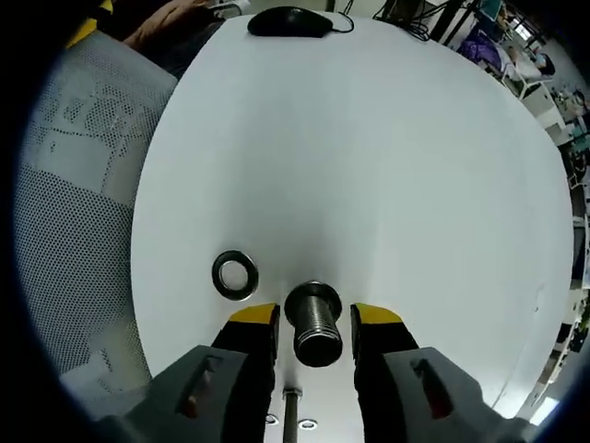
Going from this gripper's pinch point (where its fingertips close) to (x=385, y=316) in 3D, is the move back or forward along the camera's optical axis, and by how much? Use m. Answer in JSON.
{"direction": "back", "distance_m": 0.040}

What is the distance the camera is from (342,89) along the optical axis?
153 mm

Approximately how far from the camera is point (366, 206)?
14.0cm

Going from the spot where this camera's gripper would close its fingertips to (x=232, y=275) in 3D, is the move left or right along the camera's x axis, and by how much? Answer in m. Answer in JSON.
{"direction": "left", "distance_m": 0.066}

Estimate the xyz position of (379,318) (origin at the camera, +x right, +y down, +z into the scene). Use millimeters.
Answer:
(36, 50, 85)

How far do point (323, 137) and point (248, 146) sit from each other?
0.06 m

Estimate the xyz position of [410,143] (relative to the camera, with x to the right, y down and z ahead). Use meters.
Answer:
(0.092, -0.069, 0.148)

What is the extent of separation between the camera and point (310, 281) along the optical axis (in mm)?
131

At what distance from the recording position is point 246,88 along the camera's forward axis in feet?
0.50

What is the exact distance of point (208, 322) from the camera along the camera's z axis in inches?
4.94

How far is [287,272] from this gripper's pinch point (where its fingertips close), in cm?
3.2

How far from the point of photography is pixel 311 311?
0.296 feet

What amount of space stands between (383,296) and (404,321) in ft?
0.11

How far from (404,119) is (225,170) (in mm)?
167

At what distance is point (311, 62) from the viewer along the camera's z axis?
15.8 cm

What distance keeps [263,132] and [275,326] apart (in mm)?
140

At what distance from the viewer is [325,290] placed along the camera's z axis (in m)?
0.12

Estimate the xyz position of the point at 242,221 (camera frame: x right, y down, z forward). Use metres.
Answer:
(-0.047, 0.001, 0.136)

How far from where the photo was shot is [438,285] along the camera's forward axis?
0.437ft

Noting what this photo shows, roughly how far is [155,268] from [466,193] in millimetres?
301

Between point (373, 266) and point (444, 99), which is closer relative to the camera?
point (373, 266)

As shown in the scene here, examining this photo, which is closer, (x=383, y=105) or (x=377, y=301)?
(x=377, y=301)

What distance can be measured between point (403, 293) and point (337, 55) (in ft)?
0.82

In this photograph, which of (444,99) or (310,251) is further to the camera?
(444,99)

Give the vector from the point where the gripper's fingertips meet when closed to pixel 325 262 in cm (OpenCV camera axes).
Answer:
(0.1, -2.6, 0.7)
